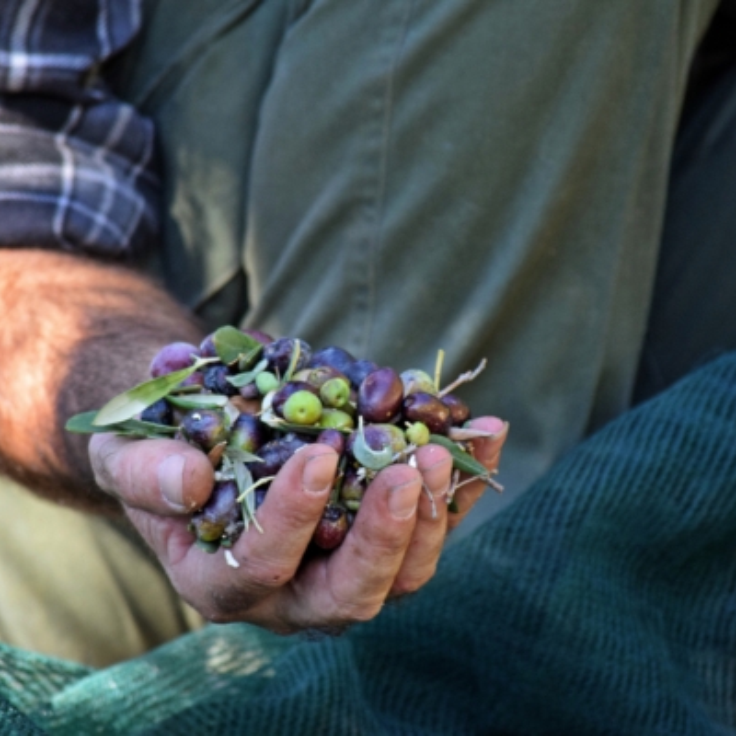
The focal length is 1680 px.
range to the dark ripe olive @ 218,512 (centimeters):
50.6
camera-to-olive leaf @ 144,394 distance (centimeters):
52.5
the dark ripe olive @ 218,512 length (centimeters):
2.0
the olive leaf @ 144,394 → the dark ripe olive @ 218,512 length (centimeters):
4.7
